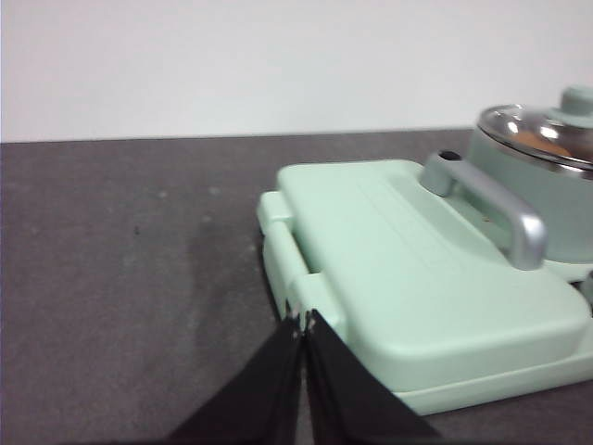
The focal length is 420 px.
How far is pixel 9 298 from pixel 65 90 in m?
0.38

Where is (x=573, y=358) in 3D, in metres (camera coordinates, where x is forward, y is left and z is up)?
(0.285, -0.182, -0.092)

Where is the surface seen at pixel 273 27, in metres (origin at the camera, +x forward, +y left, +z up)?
(0.652, 0.046, 0.302)

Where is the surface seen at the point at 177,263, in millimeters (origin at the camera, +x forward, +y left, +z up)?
(422, 126, -41)

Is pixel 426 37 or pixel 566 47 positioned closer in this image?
pixel 426 37

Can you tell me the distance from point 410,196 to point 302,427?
21.3cm

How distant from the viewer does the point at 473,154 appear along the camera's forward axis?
1.293 feet

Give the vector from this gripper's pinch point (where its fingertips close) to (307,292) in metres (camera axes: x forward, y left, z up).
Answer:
(0.157, -0.001, -0.017)

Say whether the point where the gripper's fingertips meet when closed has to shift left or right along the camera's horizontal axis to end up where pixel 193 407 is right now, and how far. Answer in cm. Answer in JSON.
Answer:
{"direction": "left", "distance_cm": 7.7}

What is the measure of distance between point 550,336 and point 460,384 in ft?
0.21

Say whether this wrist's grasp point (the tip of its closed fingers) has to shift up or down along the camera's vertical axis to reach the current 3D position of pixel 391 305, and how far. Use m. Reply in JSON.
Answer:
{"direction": "down", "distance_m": 0.022}

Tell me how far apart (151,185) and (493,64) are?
657 mm

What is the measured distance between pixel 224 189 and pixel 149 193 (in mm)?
94

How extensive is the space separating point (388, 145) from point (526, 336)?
521 millimetres

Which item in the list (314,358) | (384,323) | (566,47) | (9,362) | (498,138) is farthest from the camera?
(566,47)

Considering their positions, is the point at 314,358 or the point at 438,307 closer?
the point at 314,358

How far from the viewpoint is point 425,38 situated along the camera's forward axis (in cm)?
73.1

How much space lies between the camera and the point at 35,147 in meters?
0.63

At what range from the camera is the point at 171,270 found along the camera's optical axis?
0.41 metres

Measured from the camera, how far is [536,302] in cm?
27.3

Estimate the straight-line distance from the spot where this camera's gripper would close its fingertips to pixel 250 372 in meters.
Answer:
0.04

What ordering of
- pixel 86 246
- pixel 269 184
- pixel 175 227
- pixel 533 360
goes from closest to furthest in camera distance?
1. pixel 533 360
2. pixel 86 246
3. pixel 175 227
4. pixel 269 184

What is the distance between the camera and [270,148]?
2.261 ft

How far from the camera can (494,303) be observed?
0.27 metres

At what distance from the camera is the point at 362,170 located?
42.6cm

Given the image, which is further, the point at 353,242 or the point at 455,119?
the point at 455,119

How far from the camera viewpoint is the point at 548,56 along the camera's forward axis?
82.2cm
